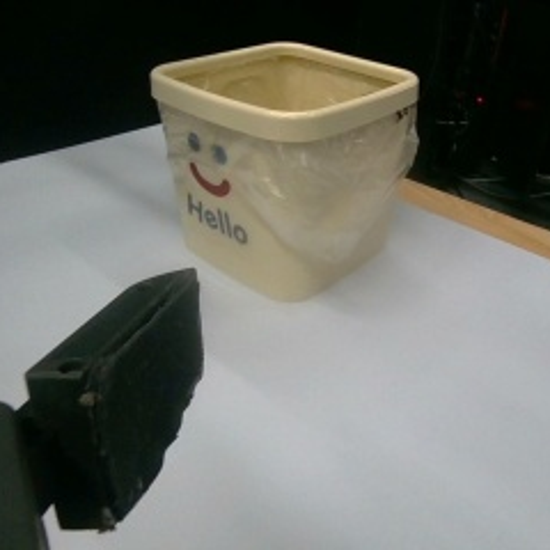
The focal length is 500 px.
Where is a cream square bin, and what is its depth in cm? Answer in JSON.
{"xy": [287, 115], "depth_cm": 29.5}
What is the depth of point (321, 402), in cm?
30.6
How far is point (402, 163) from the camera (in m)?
0.392
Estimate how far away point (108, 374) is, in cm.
6.2
